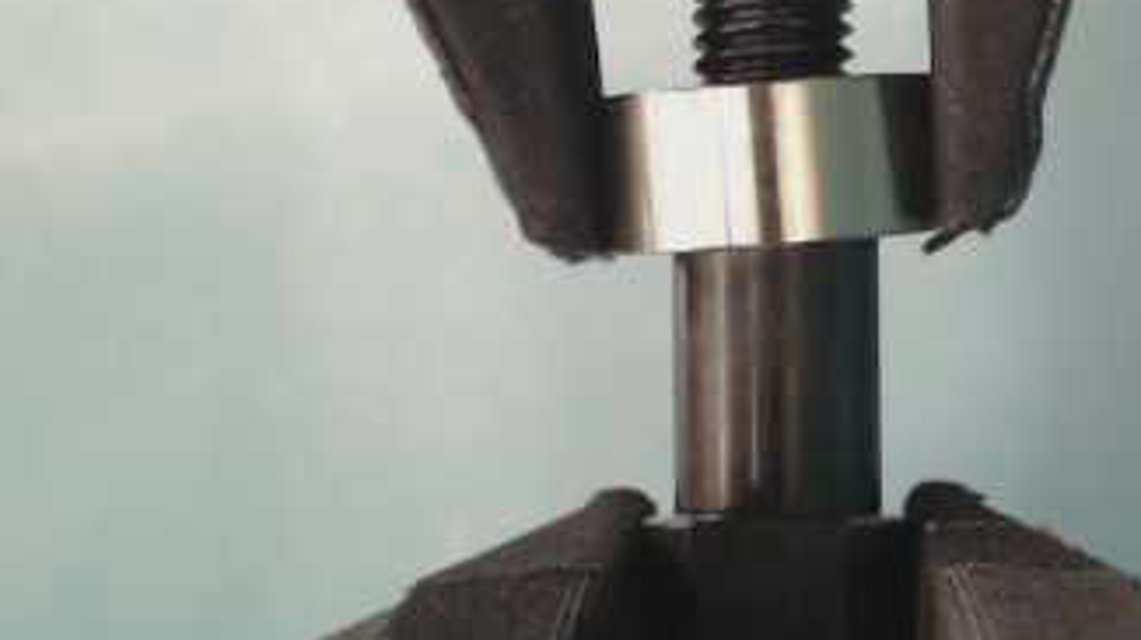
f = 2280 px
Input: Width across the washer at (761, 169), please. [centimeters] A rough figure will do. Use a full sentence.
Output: The washer at (761, 169) is approximately 1 cm in width.
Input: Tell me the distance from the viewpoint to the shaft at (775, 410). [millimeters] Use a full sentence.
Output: In this image, the depth of the shaft at (775, 410) is roughly 161 mm.
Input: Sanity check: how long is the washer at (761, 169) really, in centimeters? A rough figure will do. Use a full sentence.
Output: At full length, the washer at (761, 169) measures close to 2 cm.
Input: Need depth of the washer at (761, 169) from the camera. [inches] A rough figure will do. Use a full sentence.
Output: The distance between the lens and the washer at (761, 169) is 6 in.
